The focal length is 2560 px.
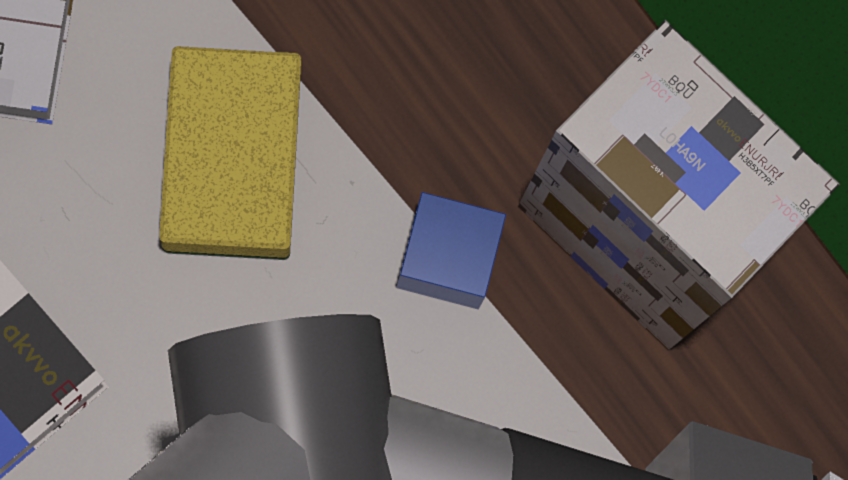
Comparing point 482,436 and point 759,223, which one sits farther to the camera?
point 759,223

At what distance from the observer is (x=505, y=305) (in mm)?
1166

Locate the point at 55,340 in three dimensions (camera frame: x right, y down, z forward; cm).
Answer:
(-16.2, 4.4, 112.3)

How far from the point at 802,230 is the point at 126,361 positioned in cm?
31.5

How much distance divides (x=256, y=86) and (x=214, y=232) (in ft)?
0.225

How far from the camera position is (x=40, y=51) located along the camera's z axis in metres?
1.145

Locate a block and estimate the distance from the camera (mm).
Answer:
(451, 251), 1129 mm

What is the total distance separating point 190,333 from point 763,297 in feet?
0.861

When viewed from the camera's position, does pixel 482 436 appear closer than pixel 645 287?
Yes

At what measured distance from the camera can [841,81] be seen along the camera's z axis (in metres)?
2.174

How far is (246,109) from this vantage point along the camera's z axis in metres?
1.139

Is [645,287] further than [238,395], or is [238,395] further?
[645,287]

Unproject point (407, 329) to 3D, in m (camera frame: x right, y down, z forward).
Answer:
(-0.007, 0.041, 1.161)

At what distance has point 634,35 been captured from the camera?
119.0cm

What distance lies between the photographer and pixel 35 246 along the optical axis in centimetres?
115.8

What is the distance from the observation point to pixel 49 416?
1.118 metres

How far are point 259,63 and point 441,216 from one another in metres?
0.107

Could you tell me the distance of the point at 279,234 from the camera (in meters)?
1.131
